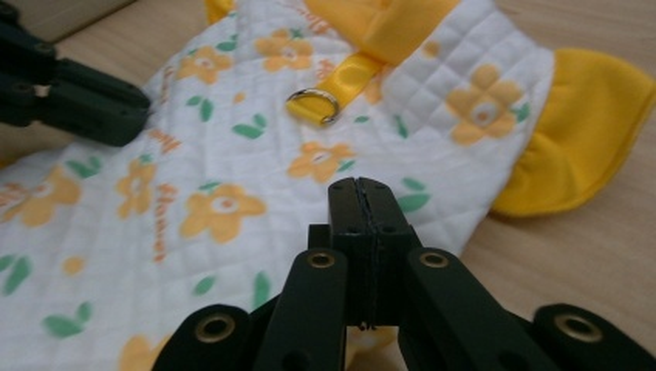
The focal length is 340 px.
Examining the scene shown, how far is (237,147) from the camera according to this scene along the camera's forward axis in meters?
0.145

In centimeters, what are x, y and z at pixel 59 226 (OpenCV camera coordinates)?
(-11.1, 1.7, 13.8)

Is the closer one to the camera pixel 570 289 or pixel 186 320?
pixel 186 320

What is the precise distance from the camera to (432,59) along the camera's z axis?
13.5 centimetres

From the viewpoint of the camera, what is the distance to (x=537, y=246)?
0.121m

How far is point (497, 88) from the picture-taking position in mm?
122

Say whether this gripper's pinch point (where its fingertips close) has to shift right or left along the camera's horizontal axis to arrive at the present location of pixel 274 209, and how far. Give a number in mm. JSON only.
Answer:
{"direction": "left", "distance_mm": 27}

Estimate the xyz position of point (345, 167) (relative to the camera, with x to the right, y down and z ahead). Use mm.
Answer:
(6, -6, 118)

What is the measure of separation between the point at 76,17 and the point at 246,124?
211 mm

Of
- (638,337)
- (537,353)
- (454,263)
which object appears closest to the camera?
(537,353)

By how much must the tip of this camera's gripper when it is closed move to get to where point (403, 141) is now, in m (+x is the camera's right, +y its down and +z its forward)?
(0.023, -0.025, 0.028)

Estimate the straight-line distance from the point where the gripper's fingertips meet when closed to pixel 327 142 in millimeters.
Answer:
41

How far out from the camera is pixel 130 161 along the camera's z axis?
153 millimetres

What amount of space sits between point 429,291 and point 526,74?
0.100m

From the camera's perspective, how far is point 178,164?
14.0cm

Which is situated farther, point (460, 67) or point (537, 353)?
point (460, 67)

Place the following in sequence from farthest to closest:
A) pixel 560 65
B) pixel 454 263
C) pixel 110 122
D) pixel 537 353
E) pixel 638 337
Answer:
pixel 110 122, pixel 560 65, pixel 638 337, pixel 454 263, pixel 537 353

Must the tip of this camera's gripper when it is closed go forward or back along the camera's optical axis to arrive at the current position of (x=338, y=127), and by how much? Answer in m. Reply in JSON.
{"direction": "forward", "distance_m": 0.037}

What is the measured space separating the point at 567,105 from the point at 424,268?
96mm

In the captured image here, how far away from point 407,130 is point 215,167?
8.2 cm

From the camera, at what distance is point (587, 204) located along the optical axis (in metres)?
0.128

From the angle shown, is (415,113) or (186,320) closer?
(186,320)

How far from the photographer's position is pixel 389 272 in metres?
0.076

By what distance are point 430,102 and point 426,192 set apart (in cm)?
5.4

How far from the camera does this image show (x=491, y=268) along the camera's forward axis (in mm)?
118

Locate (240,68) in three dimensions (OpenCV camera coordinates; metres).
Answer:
(-0.045, -0.061, 0.175)

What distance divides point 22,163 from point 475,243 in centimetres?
21.5
